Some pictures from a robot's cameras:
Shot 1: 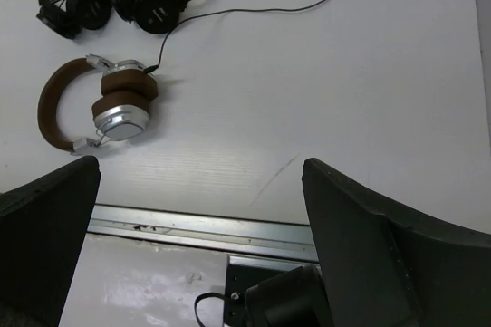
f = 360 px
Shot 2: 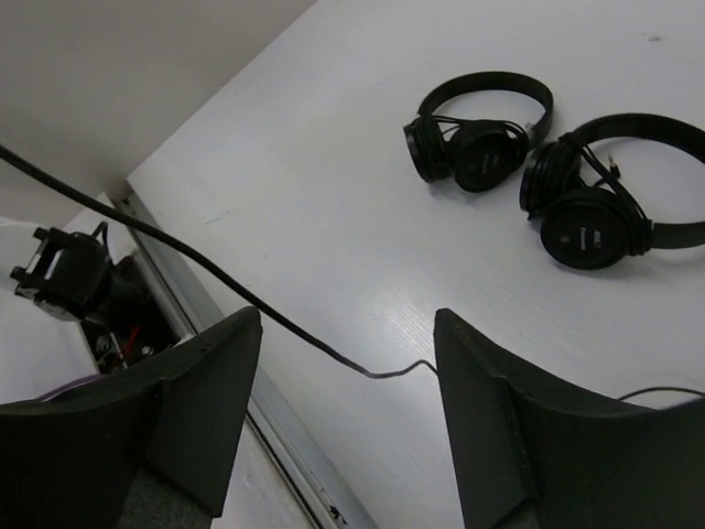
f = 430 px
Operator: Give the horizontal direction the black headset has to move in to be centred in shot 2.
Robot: left
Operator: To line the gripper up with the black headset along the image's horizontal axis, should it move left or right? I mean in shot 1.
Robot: left
